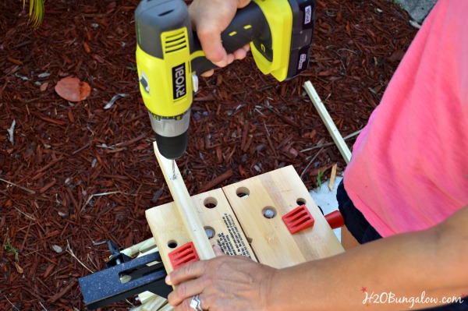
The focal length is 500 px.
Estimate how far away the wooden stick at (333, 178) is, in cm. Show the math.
Edge pixels: (335, 163), (330, 190)
Actual span: about 16.3 cm
Span in the image = sqrt((335 - 330)^2 + (190 - 163)^2) = 27 px
Distance = focal length * actual span / span in the image = 500 * 16.3 / 27 = 301.9 cm
